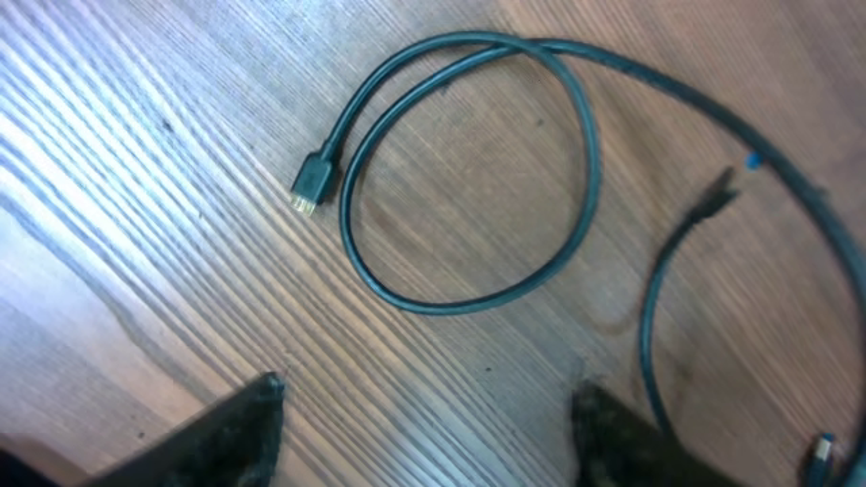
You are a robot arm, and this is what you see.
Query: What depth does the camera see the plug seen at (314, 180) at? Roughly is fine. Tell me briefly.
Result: About 20 centimetres.
